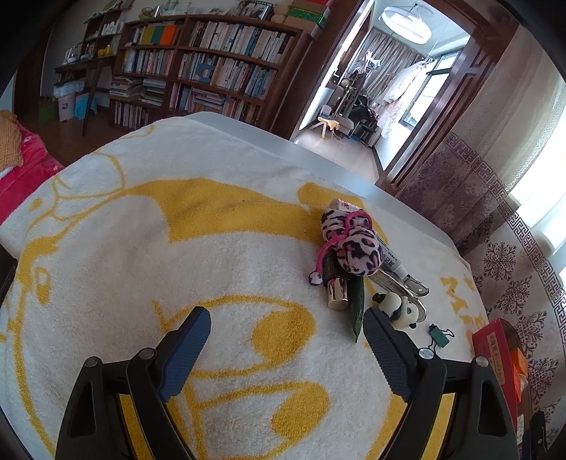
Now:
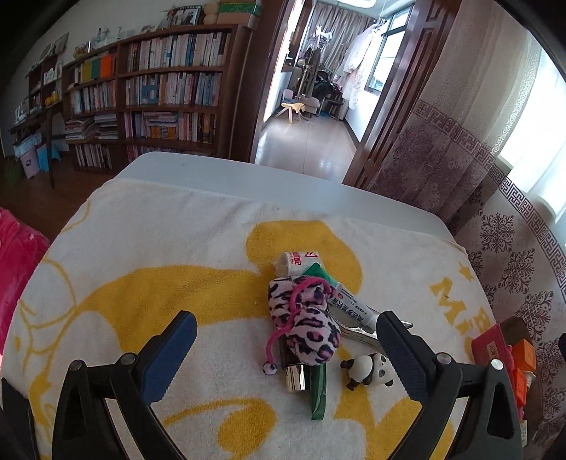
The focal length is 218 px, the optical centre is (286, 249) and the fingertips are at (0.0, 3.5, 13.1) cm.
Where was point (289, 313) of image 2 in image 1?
[344, 228]
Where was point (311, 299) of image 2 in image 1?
[361, 224]
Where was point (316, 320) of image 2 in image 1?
[368, 232]
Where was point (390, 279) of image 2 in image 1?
[408, 258]
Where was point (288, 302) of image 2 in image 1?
[343, 222]
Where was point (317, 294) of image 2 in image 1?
[365, 223]
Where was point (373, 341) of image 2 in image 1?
[397, 289]
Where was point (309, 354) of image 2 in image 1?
[361, 258]
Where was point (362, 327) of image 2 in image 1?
[390, 273]
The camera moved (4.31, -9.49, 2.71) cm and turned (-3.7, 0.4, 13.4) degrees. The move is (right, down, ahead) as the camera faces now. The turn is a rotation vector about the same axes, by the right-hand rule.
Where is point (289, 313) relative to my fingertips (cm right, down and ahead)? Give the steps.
Match in image 1: (344, 228)
Lens distortion: small
Corrected for the turn = (344, 228) rotated by (3.7, -0.4, -13.4) degrees = (335, 201)
Parallax in y = 201 − 313 = -112 px
Pixels from centre = 201 − 249 = -48 px
Depth = (focal length × move down − pixels from centre × move ahead) ÷ parallax = (218 × (-9.49) − (-48) × 2.71) ÷ (-112) = (-2068.82 − (-130.08)) ÷ (-112) = -1938.74 ÷ (-112) = 17.3 cm
Right of the camera ≈ 0.3 cm
Down from the camera ≈ 5.3 cm
From the fingertips = (right, down, depth) − fingertips = (0.3, 5.3, 17.3) − (0.0, 3.5, 13.1) = (0.3, 1.8, 4.2) cm
Between the fingers? no
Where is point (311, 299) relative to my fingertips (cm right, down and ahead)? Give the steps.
Match in image 1: (361, 224)
Lens distortion: small
Corrected for the turn = (361, 224) rotated by (3.7, -0.4, -13.4) degrees = (351, 193)
Parallax in y = 193 − 299 = -106 px
Pixels from centre = 193 − 249 = -56 px
Depth = (focal length × move down − pixels from centre × move ahead) ÷ parallax = (218 × (-9.49) − (-56) × 2.71) ÷ (-106) = (-2068.82 − (-151.76)) ÷ (-106) = -1917.06 ÷ (-106) = 18.1 cm
Right of the camera ≈ 2.2 cm
Down from the camera ≈ 4.3 cm
From the fingertips = (right, down, depth) − fingertips = (2.2, 4.3, 18.1) − (0.0, 3.5, 13.1) = (2.2, 0.8, 5.0) cm
Between the fingers? no
